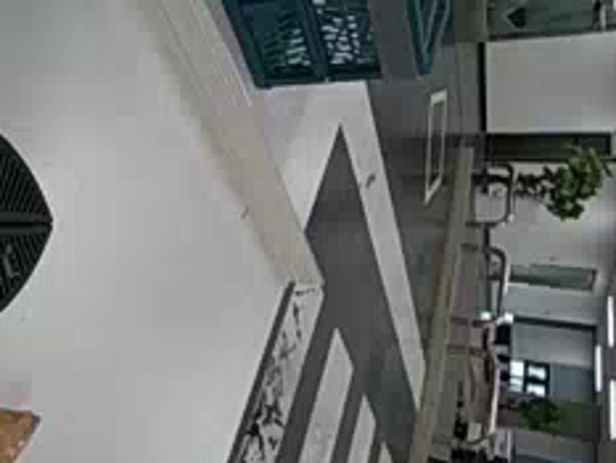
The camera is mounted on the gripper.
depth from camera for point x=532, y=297 roughly 13.70 metres
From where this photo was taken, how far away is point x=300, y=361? roughly 2.89 metres
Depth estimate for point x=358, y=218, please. roughly 3.75 metres
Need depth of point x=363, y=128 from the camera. roughly 3.75 metres
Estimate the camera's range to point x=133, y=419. roughly 0.41 metres
